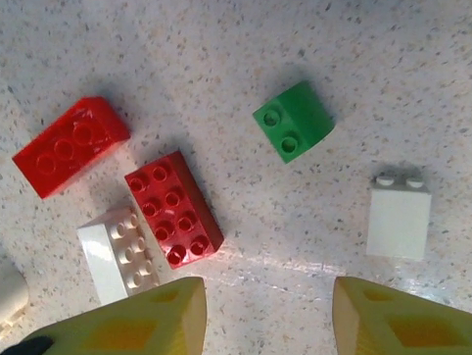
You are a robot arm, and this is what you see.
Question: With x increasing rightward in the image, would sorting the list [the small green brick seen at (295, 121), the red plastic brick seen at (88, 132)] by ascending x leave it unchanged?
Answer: no

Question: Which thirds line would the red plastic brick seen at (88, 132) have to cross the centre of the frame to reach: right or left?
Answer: right

